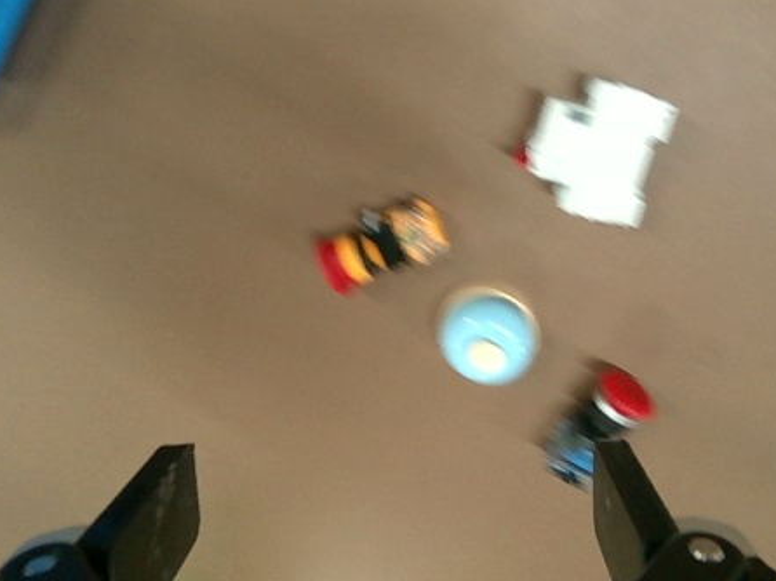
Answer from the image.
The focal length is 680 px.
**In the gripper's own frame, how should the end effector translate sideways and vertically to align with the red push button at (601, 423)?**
Right: 11.7 cm, down: 10.9 cm

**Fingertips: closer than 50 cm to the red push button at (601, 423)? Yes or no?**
Yes

